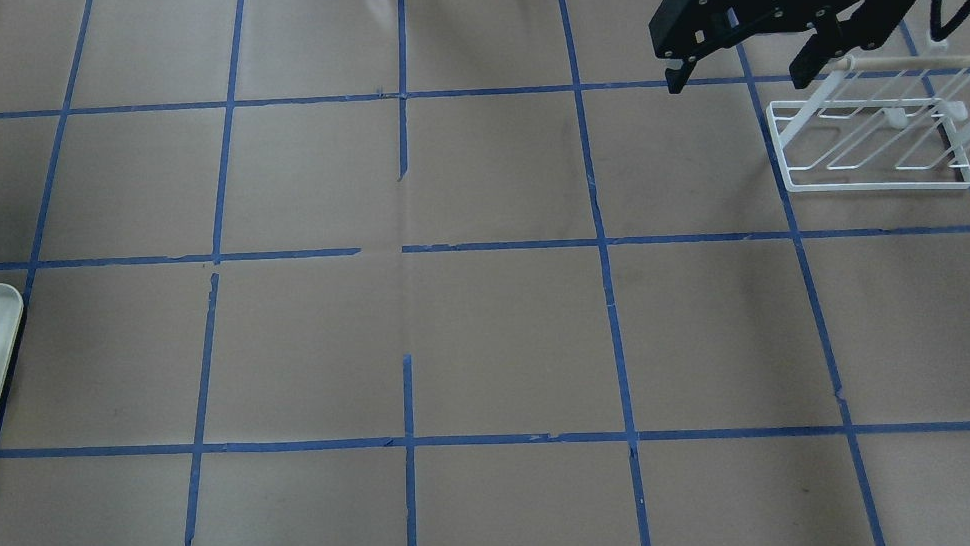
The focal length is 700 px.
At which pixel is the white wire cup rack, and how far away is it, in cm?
(883, 129), 90.4 cm
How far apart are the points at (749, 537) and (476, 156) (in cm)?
54.1
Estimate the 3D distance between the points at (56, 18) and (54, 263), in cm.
43.1
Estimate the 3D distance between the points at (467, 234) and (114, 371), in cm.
46.2
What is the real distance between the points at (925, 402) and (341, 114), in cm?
78.2
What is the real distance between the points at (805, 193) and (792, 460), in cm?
33.6
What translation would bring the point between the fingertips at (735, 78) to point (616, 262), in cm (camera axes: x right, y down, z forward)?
2.4, 13.7, 34.6
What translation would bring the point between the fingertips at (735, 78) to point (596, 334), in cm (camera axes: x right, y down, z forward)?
-1.2, 22.2, 30.7
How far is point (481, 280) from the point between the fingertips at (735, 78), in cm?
40.7
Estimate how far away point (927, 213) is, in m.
0.86
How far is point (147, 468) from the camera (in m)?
0.79
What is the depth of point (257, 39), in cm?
103.9
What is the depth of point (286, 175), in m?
0.94
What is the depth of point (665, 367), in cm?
80.4
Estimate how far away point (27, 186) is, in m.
0.95
